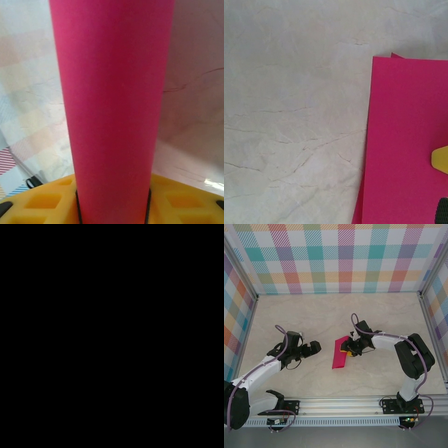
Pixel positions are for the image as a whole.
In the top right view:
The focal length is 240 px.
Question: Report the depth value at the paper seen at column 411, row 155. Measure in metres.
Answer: 0.23

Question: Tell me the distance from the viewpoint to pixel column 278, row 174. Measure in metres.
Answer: 0.17

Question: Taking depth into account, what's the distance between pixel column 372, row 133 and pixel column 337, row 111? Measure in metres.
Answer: 0.04

